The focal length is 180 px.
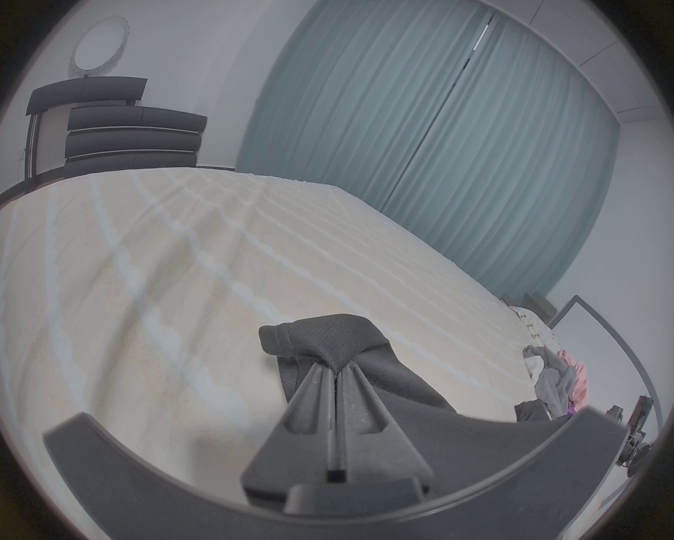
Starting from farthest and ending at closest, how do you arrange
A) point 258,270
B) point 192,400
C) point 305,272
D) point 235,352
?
1. point 305,272
2. point 258,270
3. point 235,352
4. point 192,400

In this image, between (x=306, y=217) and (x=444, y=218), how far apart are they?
1.24 meters

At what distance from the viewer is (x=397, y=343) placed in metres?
0.20

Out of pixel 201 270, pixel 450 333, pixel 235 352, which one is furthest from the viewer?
pixel 450 333

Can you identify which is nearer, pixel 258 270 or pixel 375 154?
pixel 258 270

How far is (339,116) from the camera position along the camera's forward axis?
124.4 centimetres

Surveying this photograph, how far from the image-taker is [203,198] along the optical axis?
0.841 ft

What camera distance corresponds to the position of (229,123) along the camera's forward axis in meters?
1.38

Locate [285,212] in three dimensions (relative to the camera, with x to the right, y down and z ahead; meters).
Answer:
(-0.104, -0.120, 0.367)

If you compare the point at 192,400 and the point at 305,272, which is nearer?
the point at 192,400

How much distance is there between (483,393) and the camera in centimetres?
18.5

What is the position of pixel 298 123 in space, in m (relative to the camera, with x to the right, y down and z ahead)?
(-0.337, -1.335, 1.381)

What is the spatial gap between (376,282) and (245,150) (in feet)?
7.14

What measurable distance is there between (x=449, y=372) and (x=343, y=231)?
0.36m

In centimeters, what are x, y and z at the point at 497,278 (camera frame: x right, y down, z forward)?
(134.3, 7.5, 120.1)

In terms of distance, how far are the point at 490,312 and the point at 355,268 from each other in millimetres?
642

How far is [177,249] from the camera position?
0.499ft

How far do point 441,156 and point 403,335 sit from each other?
143.2 centimetres

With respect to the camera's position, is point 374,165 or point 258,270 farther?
point 374,165

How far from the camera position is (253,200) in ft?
1.13

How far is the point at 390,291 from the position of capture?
29.7 centimetres

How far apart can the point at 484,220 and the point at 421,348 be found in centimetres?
143.2

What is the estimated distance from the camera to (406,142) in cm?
114.5
